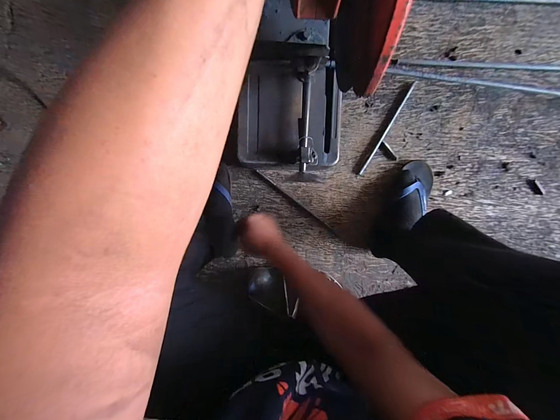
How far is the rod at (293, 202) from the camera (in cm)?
65.9
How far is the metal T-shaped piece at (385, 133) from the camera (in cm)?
63.1
